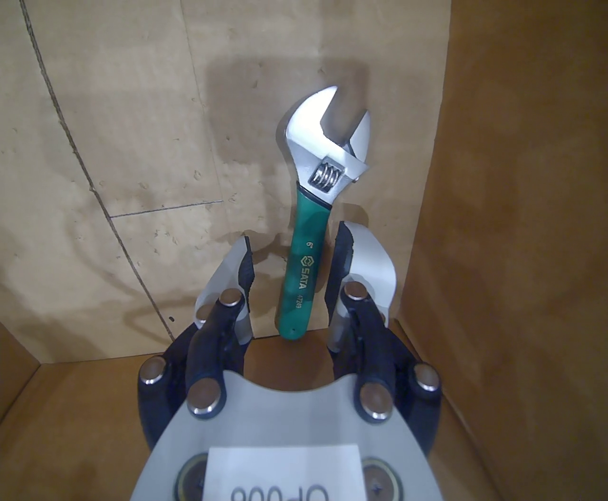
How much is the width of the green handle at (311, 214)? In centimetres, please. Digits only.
1.8
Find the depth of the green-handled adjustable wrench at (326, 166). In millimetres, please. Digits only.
107
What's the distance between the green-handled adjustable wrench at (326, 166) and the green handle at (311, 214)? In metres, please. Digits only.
0.025
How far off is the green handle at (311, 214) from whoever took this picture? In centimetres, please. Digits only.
11.8
